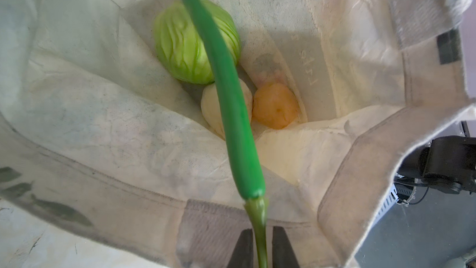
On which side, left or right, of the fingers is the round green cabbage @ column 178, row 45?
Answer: Left
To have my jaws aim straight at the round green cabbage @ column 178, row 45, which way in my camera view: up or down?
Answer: Up
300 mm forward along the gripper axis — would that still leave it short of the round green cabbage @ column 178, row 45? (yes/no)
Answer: No
